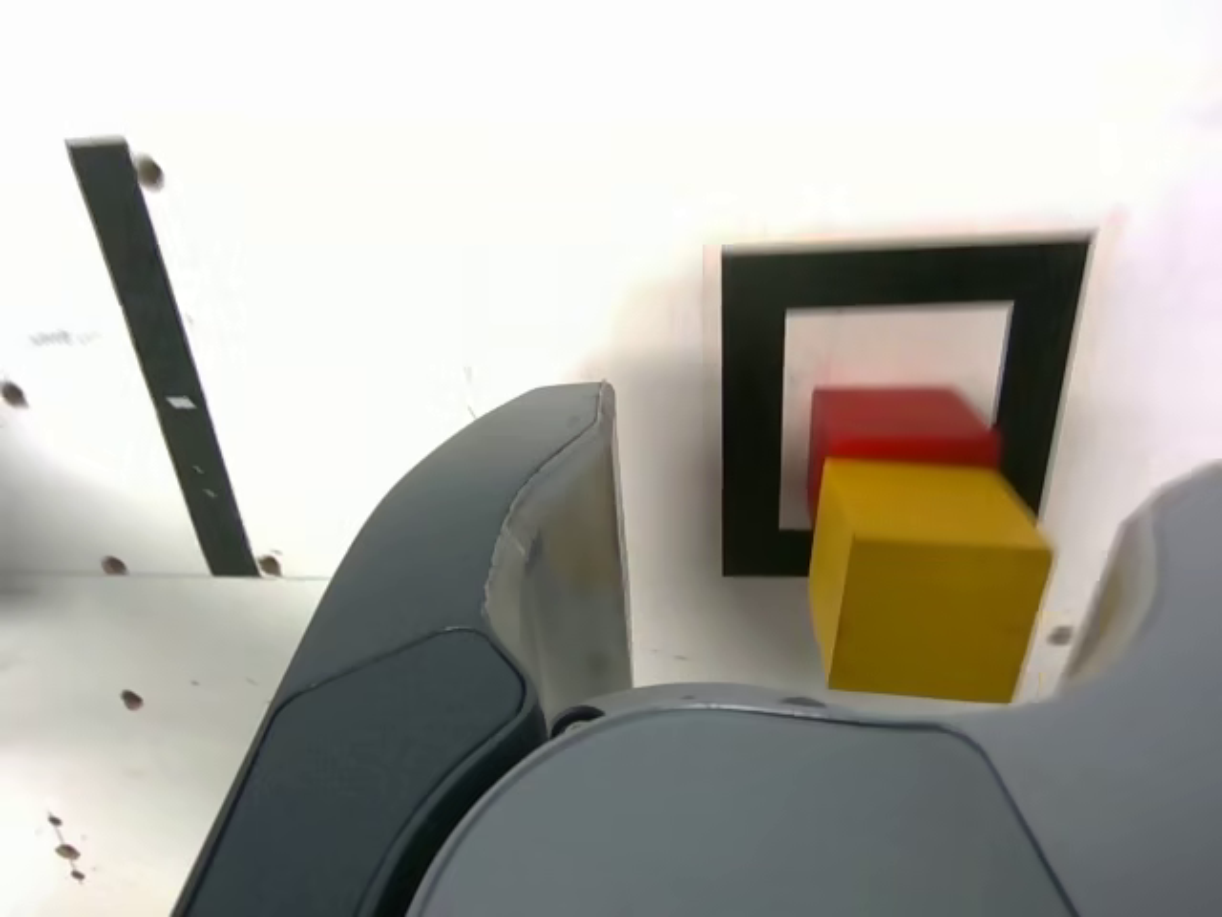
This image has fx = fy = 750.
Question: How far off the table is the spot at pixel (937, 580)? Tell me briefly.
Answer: Its height is 0.077 meters.

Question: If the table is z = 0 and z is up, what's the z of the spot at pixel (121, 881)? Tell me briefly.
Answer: It's 0.000 meters up.

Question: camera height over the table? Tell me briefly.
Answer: It's 0.216 meters up.

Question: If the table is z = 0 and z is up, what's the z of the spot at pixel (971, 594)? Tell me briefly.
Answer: Its height is 0.077 meters.

